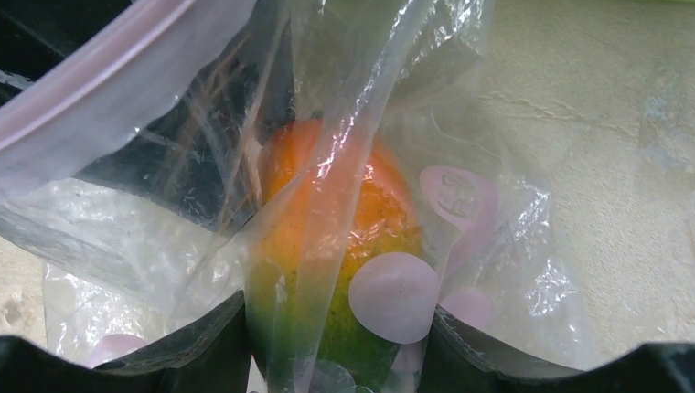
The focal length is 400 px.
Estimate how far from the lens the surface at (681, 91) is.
16 cm
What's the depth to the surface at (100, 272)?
20 cm
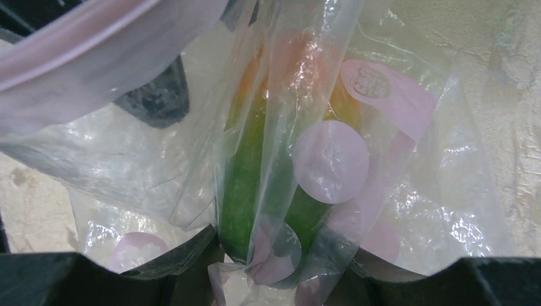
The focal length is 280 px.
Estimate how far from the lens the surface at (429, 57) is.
16 cm
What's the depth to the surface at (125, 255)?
19 cm
